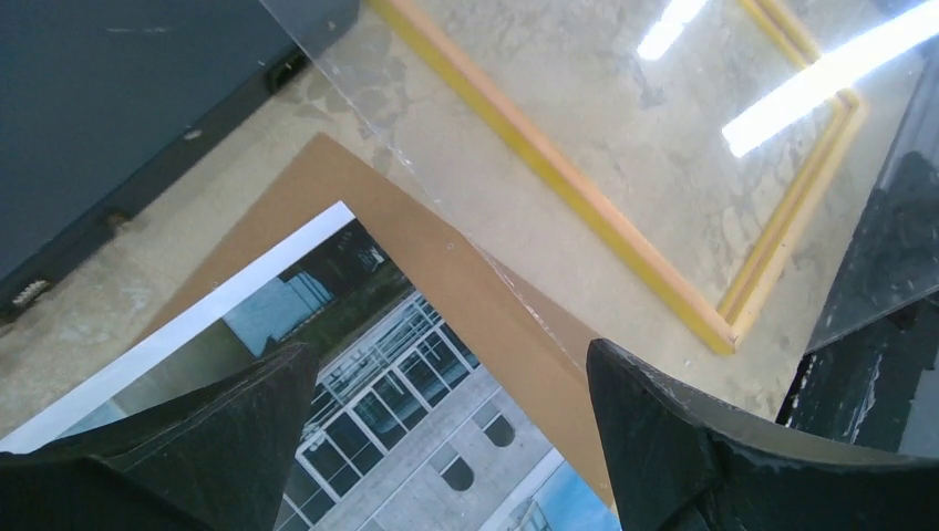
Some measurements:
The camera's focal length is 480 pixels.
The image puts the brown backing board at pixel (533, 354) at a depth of 327 mm.
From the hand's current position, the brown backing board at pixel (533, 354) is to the right.
